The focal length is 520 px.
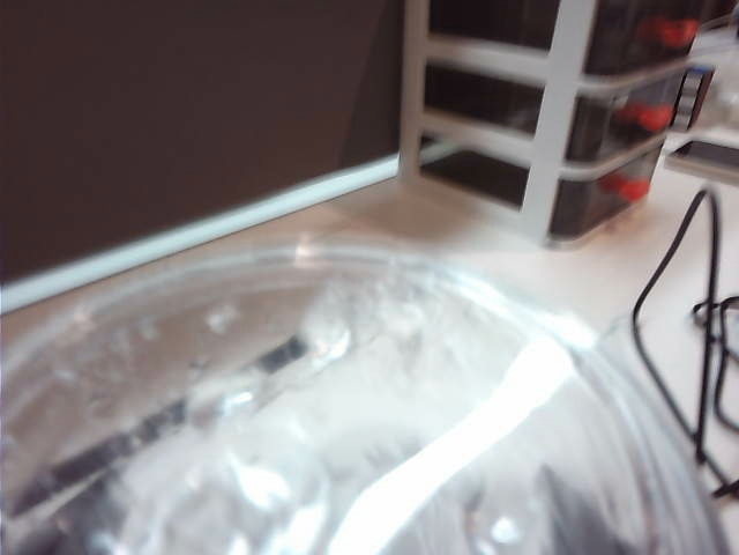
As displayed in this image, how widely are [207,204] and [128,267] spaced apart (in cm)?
6.5

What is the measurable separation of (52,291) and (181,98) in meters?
0.138

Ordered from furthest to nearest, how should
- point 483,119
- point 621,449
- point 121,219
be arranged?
point 483,119 → point 121,219 → point 621,449

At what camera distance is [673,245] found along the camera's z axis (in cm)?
36.8

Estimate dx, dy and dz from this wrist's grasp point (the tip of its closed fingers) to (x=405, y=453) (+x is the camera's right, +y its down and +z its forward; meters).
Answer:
(0.021, 0.038, 0.133)

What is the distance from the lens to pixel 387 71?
40.5 centimetres

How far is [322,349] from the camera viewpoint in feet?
0.935

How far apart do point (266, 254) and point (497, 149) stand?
175mm

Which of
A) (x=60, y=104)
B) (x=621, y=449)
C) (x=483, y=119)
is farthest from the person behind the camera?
(x=483, y=119)

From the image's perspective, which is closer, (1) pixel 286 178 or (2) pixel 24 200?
(2) pixel 24 200

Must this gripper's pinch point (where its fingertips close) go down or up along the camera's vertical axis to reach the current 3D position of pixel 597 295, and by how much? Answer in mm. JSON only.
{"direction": "up", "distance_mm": 28}

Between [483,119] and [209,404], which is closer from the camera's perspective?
[209,404]

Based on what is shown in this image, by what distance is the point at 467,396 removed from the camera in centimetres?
25.6

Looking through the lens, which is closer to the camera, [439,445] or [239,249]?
[439,445]

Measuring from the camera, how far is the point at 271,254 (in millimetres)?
357

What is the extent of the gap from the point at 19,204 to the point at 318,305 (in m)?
0.169

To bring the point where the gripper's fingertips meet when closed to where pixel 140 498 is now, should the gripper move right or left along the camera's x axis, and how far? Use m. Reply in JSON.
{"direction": "left", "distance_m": 0.087}

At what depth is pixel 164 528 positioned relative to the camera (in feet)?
0.658

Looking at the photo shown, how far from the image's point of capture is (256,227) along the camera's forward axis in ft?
1.302

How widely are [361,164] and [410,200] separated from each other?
5.0 centimetres

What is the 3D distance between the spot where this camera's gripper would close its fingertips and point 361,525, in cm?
12.0

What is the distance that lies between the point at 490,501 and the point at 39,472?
0.186 m

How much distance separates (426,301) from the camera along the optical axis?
0.321 metres

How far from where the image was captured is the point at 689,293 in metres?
0.321

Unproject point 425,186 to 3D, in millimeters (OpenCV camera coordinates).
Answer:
(38, -77, 435)

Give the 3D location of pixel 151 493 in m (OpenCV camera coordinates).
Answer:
(-0.093, 0.087, 0.215)

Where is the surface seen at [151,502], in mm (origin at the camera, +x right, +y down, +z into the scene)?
(-91, 89, 211)
